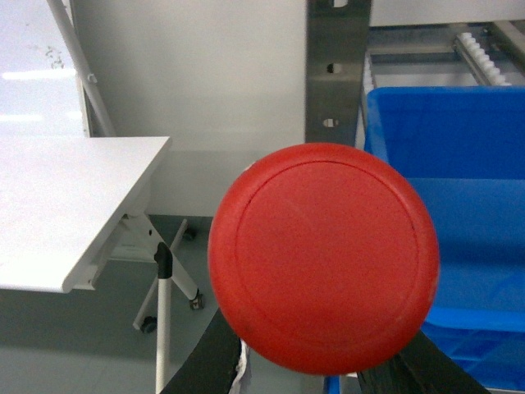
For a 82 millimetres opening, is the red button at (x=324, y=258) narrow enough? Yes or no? Yes
